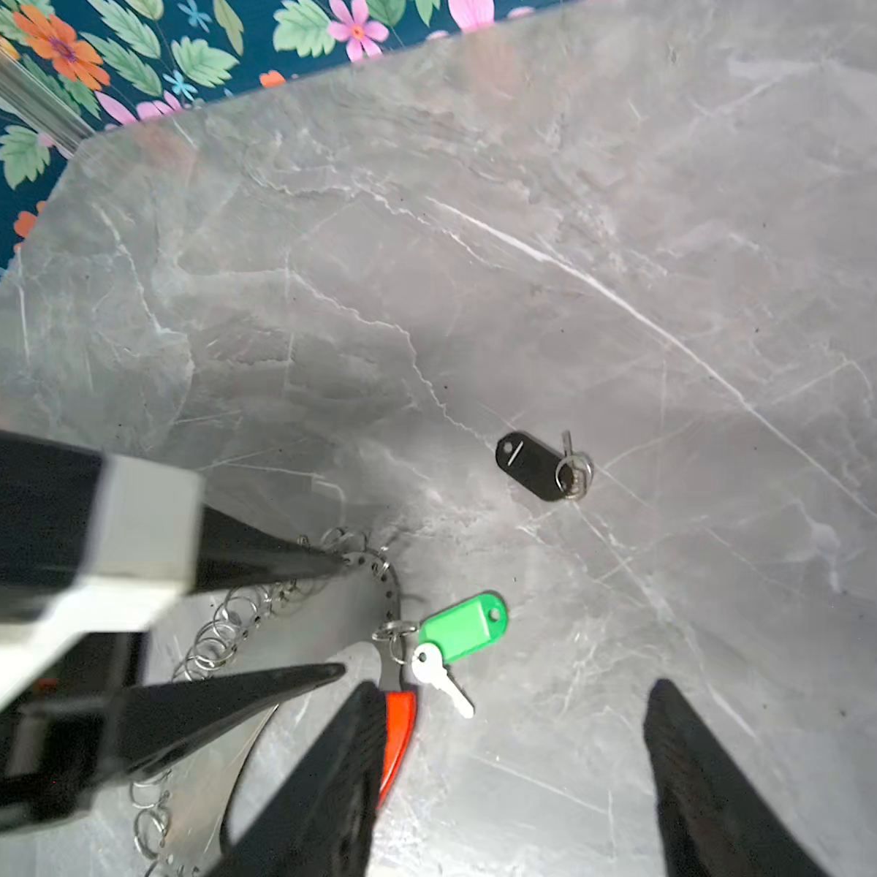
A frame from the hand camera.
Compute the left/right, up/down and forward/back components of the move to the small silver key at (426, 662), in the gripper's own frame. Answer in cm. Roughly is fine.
4 centimeters left, 12 centimeters down and 10 centimeters forward
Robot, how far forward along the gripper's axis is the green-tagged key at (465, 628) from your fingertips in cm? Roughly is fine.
11 centimeters
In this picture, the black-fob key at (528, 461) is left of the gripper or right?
Right
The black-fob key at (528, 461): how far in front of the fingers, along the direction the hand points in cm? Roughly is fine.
16 centimeters
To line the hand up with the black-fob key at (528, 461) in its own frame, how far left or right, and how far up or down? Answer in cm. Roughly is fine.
1 centimeter right and 5 centimeters down
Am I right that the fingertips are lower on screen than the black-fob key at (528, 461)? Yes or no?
Yes
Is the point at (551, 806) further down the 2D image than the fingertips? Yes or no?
Yes
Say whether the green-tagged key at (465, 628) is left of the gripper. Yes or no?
Yes
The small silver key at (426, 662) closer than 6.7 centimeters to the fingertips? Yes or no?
No
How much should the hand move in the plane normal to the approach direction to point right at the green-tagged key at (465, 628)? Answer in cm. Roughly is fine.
2 centimeters left and 11 centimeters down
